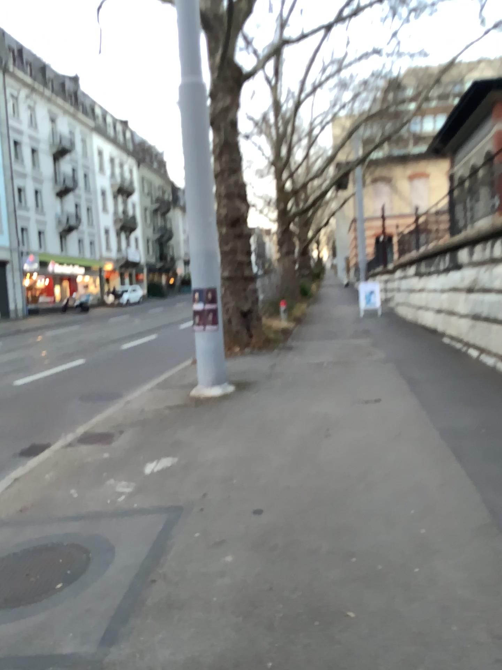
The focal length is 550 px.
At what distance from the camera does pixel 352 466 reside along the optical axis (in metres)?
4.39

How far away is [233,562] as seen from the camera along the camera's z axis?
10.1 feet

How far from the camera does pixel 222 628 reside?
8.24ft

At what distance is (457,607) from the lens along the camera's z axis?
2.52 metres

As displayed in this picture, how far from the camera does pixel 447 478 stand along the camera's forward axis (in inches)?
156

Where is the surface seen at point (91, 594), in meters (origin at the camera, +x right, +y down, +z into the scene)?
(-0.84, 1.42, 2.93)

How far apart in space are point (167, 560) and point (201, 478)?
1.25 m

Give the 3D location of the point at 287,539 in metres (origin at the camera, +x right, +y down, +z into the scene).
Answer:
(0.23, 1.27, 3.30)

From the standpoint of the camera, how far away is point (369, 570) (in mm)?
2883

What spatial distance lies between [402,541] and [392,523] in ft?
0.76

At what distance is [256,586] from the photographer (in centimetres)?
283

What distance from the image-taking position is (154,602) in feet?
9.13

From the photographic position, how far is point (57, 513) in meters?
4.02

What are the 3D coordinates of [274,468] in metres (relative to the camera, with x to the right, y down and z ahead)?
(0.20, 1.15, 4.51)
